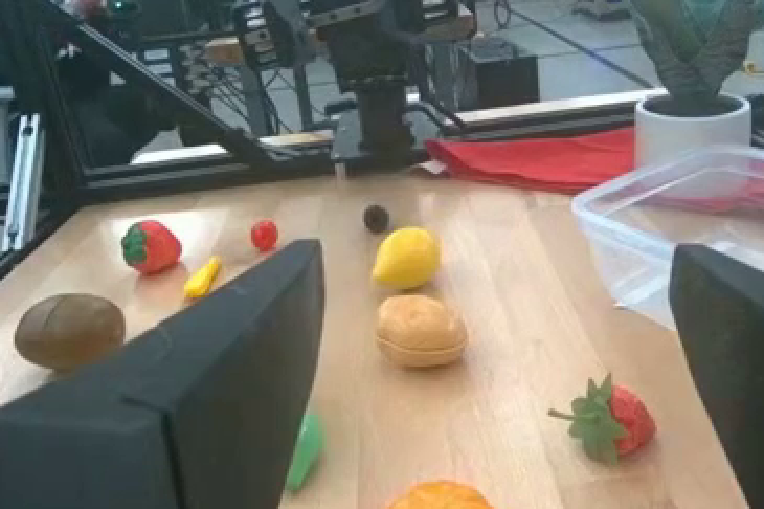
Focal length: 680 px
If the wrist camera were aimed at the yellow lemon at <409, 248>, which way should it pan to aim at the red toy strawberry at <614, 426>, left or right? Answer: Right
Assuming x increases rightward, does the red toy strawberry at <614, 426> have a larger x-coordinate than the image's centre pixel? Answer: Yes
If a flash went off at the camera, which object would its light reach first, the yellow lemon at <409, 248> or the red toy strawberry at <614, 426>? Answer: The red toy strawberry
